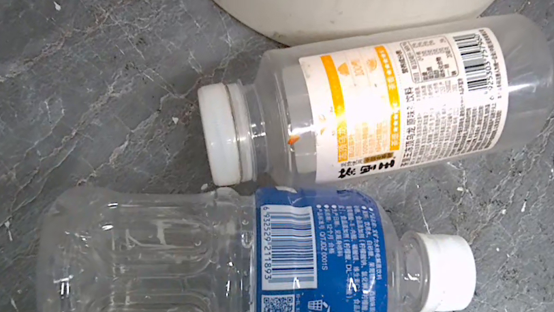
If image x increased to the left instead, would the x of the orange-and-white label near <408, 102> minus the x of the blue label near <321, 258> be negative or positive? Answer: Negative
Sweeping the blue label near <321, 258> farther from the orange-and-white label near <408, 102>: fingers go on which side of the blue label near <321, 258>, right or left, in the camera view? Answer: Right
Starting a slow downward pan at the top of the picture, which would a viewer see before the other: the blue label near <321, 258> or the orange-and-white label near <408, 102>? Answer: The orange-and-white label
